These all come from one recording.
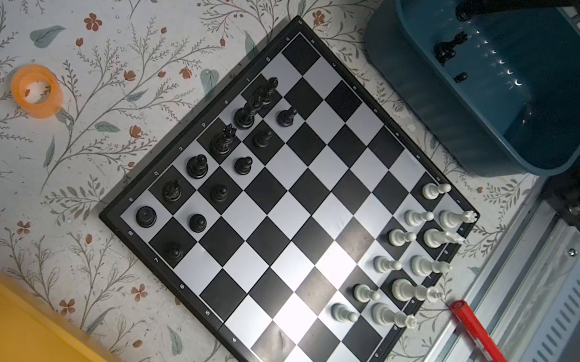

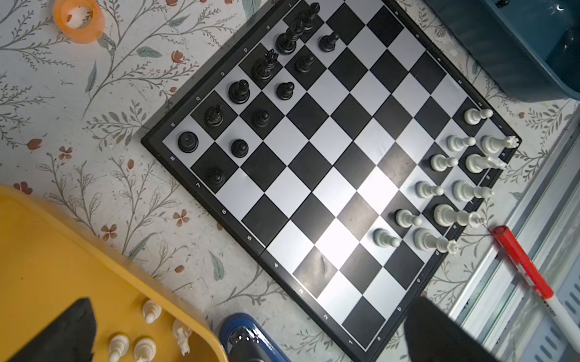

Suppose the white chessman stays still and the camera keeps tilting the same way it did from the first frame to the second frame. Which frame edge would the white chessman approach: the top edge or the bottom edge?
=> the top edge
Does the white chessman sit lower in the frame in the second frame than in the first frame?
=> no
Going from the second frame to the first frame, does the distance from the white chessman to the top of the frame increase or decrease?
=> increase
